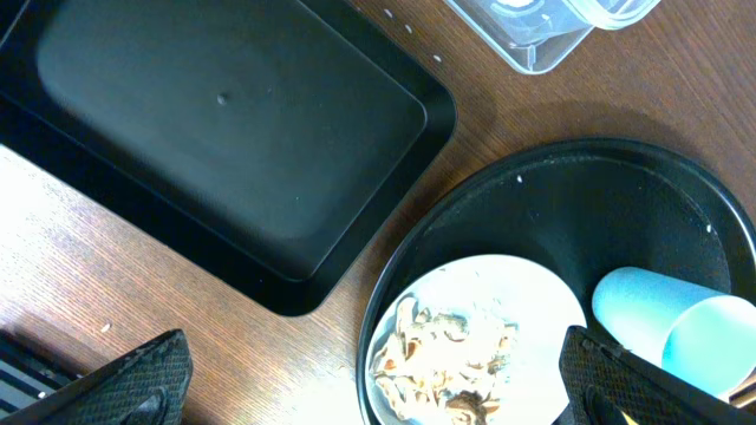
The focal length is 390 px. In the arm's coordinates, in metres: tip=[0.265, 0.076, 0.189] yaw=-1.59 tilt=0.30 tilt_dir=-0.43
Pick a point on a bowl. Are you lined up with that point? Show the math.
Bowl: at (484, 287)
Where the gripper would land: (346, 209)
Offset right in the image ~ 0.111 m
Offset up in the image ~ -0.064 m
Image right, in the arm's axes = (cos(yaw), sin(yaw)) = (cos(-1.59), sin(-1.59)) = (-0.019, -1.000)
Image up, in the arm's axes = (-sin(yaw), cos(yaw)) = (1.000, -0.019)
Move = offset right * image right + offset up * image up = 0.111 * (-0.019, -1.000) + (-0.064) * (1.000, -0.019) = (-0.066, -0.110) m
Target = tip + move = (0.265, 0.076) + (-0.066, -0.110) = (0.199, -0.034) m
Length of the move = sqrt((-0.066)**2 + (-0.110)**2) = 0.128 m
Lined up (within 0.02 m)? 0.128 >= 0.02, so no
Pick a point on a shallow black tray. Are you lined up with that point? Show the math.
Shallow black tray: at (597, 206)
Where the gripper would land: (346, 209)
Offset right in the image ~ 0.207 m
Offset up in the image ~ 0.001 m
Image right, in the arm's axes = (cos(yaw), sin(yaw)) = (cos(-1.59), sin(-1.59)) = (-0.019, -1.000)
Image up, in the arm's axes = (-sin(yaw), cos(yaw)) = (1.000, -0.019)
Move = offset right * image right + offset up * image up = 0.207 * (-0.019, -1.000) + 0.001 * (1.000, -0.019) = (-0.003, -0.207) m
Target = tip + move = (0.265, 0.076) + (-0.003, -0.207) = (0.262, -0.131) m
Length of the move = sqrt((-0.003)**2 + (-0.207)**2) = 0.207 m
Lined up (within 0.02 m)? 0.207 >= 0.02, so no
